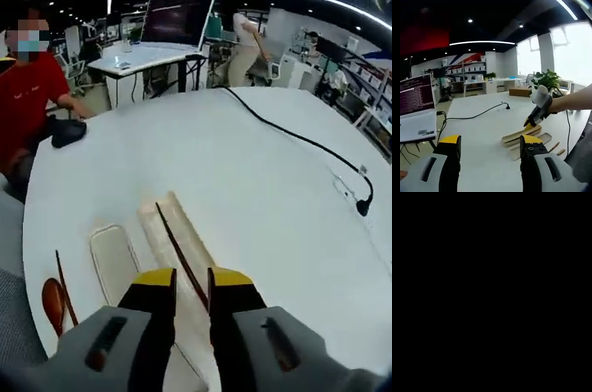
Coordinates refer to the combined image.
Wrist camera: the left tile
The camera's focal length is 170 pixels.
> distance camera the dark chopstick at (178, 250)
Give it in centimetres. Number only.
19.0
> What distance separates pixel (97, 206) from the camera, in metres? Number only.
0.224
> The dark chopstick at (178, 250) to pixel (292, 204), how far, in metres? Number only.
0.186
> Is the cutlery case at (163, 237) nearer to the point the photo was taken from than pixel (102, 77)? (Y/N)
Y
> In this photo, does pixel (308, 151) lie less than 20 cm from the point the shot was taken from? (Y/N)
N
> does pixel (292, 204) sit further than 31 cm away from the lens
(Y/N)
N
